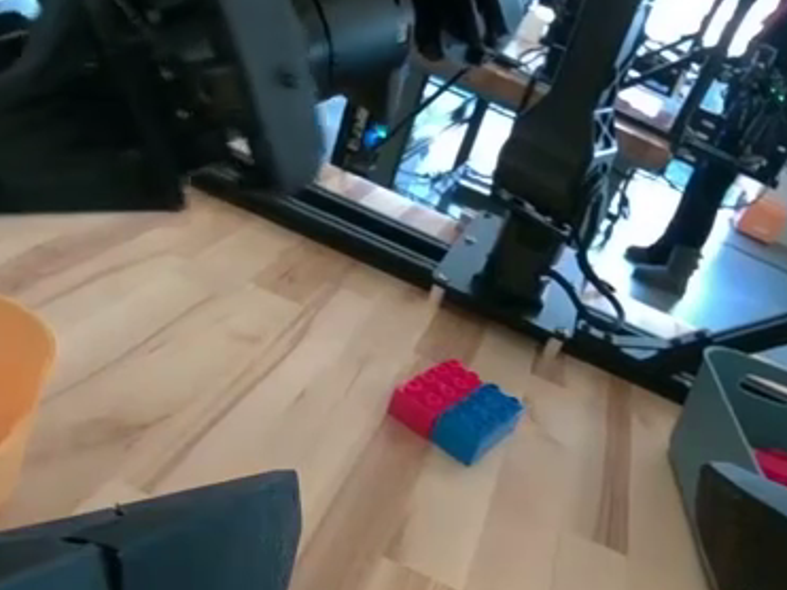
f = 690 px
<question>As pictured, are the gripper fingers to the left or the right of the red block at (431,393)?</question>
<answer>Right.</answer>
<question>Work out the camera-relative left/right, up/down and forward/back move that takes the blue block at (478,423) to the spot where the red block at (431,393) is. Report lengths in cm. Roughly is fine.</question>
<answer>Left by 3 cm / up by 2 cm / forward by 1 cm.</answer>
